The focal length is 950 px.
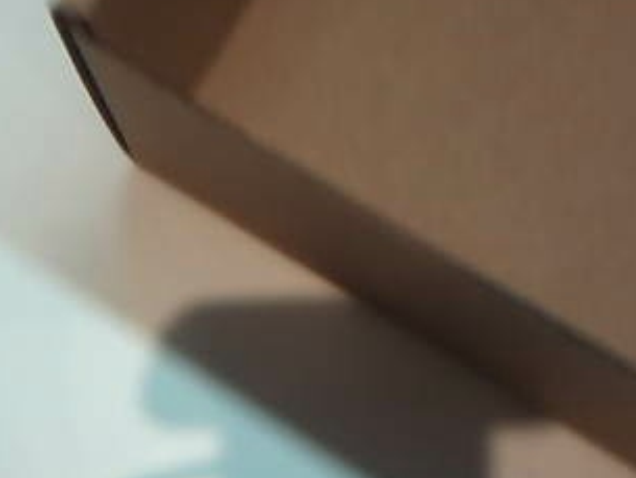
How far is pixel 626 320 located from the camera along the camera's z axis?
200 millimetres

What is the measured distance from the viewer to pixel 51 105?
21.3cm

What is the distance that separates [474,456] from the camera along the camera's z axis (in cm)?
19.4

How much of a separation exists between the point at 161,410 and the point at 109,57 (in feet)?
0.26

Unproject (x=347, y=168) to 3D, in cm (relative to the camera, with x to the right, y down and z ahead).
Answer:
(0.6, -1.5, 20.7)

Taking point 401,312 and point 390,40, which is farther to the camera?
point 390,40

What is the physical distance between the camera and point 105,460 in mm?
193

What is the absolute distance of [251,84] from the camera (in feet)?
0.70

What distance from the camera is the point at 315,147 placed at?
209 millimetres

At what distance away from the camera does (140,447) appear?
19.4 centimetres

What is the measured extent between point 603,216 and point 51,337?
4.73 inches

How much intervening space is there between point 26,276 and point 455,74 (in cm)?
10.4

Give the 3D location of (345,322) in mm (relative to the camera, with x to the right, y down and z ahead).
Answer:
(6, 18, 201)

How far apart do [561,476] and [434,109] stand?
0.268 feet

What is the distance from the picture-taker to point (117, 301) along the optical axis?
201 millimetres

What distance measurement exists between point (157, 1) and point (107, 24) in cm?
1.8

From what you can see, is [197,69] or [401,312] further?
[197,69]

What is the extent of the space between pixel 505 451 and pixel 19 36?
5.56 inches

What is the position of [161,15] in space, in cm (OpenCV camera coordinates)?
(-3.1, -4.4, 18.7)

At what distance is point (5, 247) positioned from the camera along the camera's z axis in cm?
20.4
